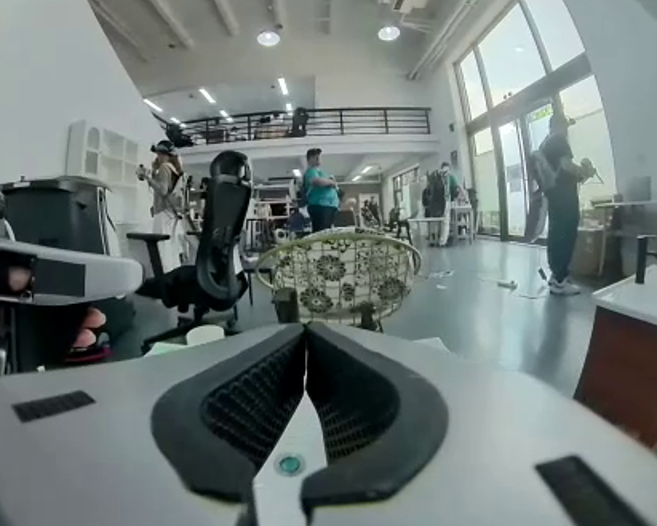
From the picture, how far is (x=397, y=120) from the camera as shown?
5223mm

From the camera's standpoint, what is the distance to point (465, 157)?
4.484 metres

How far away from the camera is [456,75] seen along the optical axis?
13.226 ft

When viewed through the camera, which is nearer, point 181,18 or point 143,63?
point 181,18

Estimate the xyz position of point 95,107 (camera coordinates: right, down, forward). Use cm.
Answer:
(-272.9, -162.7, 166.2)

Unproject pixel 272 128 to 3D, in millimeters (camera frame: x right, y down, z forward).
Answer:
(-1430, -3400, 5391)

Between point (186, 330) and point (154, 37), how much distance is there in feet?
22.217

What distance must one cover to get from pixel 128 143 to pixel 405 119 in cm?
588.6

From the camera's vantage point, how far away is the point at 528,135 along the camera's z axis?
3.085 metres

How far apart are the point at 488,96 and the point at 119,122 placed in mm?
6356

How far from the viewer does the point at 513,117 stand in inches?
126.06

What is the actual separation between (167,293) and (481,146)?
5.615 m

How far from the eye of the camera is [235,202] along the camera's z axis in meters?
1.256

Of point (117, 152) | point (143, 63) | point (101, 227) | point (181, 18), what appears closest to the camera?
point (101, 227)

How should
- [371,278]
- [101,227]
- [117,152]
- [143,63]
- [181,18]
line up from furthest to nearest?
[143,63], [181,18], [117,152], [101,227], [371,278]

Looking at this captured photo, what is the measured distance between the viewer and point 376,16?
141.65 inches

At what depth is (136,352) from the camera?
1194 mm

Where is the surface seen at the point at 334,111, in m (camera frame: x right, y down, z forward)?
(0.205, -3.646, 5.062)

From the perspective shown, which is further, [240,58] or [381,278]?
[240,58]

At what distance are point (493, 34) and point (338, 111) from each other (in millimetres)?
3836

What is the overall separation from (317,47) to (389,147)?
10.263ft

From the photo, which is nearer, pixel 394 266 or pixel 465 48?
pixel 394 266

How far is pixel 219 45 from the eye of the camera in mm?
3935
